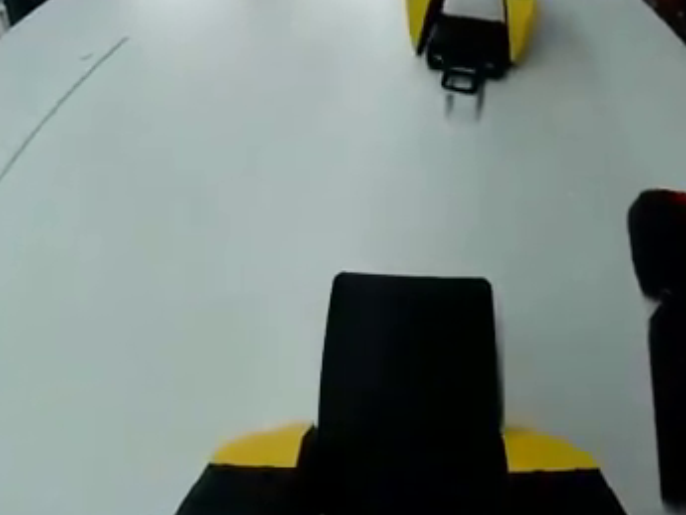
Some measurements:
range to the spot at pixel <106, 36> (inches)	14
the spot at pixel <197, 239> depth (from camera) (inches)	7
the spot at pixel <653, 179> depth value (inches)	7
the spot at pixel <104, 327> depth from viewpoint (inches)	6
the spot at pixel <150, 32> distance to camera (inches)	13
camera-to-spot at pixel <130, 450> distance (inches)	5
